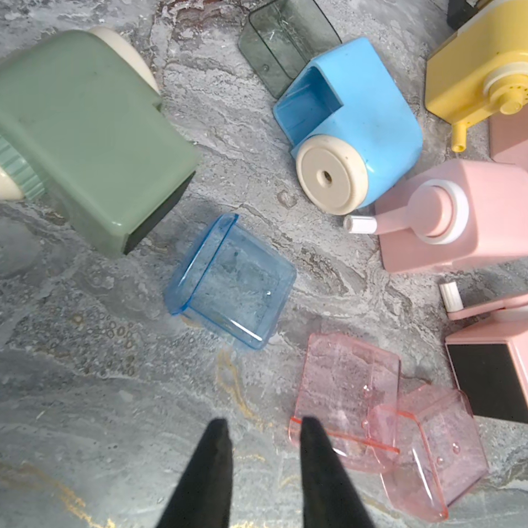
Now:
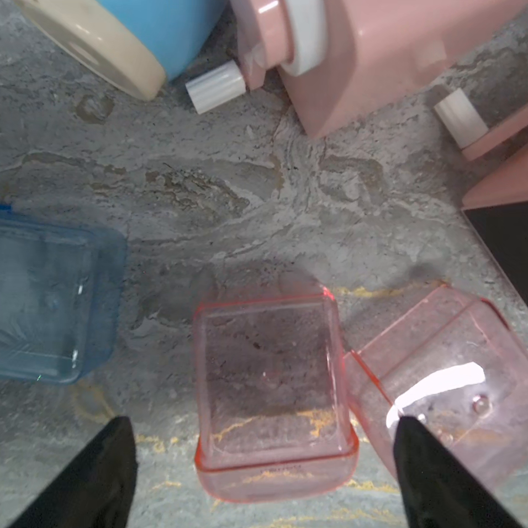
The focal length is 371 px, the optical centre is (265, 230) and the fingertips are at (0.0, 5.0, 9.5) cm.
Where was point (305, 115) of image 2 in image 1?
[388, 259]
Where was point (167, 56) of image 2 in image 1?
[362, 203]
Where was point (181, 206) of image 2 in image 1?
[314, 275]
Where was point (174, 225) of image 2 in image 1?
[308, 284]
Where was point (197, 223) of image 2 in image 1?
[320, 289]
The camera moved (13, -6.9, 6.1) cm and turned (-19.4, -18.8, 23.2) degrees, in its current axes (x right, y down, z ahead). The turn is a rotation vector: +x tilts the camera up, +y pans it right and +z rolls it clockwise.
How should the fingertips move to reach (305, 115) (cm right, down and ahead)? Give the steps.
Match in image 1: (388, 259)
Lens distortion: small
With the camera's turn undone = (388, 259) rotated by (19.4, 18.8, -23.2) degrees = (530, 31)
Parallax in x = 530 - 305 = 225 px
Pixels from centre = 530 - 265 = 265 px
Depth = (focal length * move right - pixels from centre * move ahead) / parallax = (371 * 13 - 265 * 6.1) / 225 = (4823 - 1616.5) / 225 = 3206.5 / 225 = 14.3 cm
Right of the camera: about 1.5 cm
Down from the camera: about -4.1 cm
Offset = (right, down, depth) - fingertips = (1.5, -4.1, 14.3) - (0.0, 5.0, 9.5) = (1.5, -9.1, 4.8) cm
If I closed now, would that point be between the fingertips? no
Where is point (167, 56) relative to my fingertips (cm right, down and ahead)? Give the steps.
Match in image 1: (362, 203)
Lens distortion: small
With the camera's turn undone = (362, 203) rotated by (19.4, 18.8, -23.2) degrees = (474, -23)
Parallax in x = 474 - 167 = 307 px
Pixels from centre = 474 - 265 = 209 px
Depth = (focal length * move right - pixels from centre * move ahead) / parallax = (371 * 13 - 209 * 6.1) / 307 = (4823 - 1274.9) / 307 = 3548.1 / 307 = 11.6 cm
Right of the camera: about -3.1 cm
Down from the camera: about -5.1 cm
Offset = (right, down, depth) - fingertips = (-3.1, -5.1, 11.6) - (0.0, 5.0, 9.5) = (-3.1, -10.1, 2.1) cm
If I closed now, would that point be between the fingertips? no
